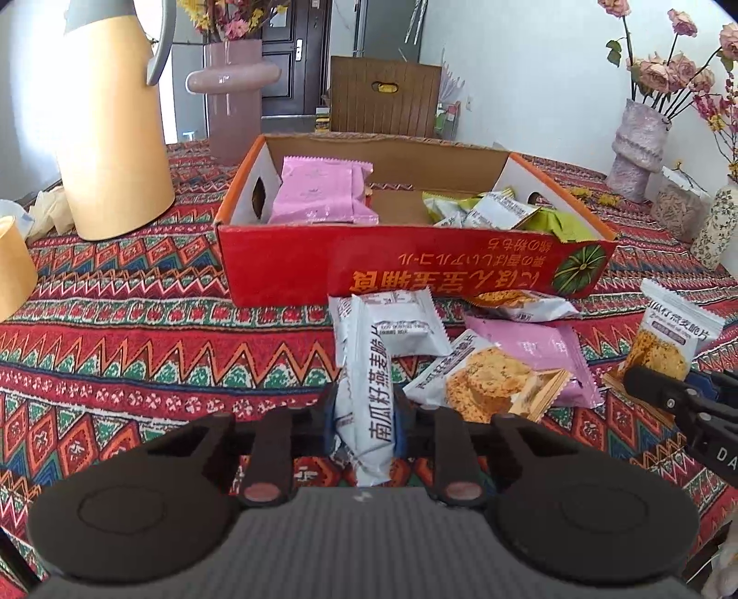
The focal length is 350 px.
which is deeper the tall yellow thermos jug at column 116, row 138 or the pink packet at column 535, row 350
tall yellow thermos jug
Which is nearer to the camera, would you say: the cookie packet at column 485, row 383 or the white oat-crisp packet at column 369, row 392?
white oat-crisp packet
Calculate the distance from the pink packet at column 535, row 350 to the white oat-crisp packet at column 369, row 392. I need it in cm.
14.4
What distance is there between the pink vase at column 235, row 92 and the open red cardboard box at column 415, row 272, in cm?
41.1
